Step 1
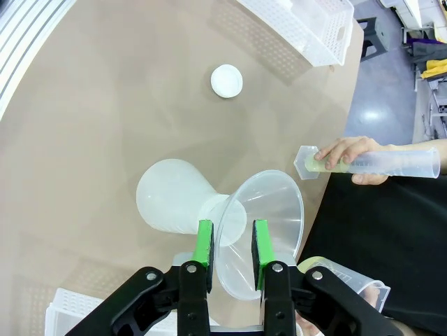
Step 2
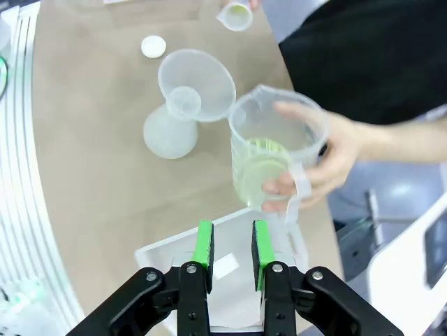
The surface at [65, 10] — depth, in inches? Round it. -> 17 inches
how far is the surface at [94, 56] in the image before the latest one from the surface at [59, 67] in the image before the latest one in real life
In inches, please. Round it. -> 2 inches
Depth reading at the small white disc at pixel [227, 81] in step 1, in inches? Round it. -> 15 inches
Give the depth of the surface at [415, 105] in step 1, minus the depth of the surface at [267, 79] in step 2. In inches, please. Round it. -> 95 inches
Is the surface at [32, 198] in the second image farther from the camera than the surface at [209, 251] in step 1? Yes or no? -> yes
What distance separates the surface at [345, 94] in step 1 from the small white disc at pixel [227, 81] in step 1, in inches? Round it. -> 14 inches
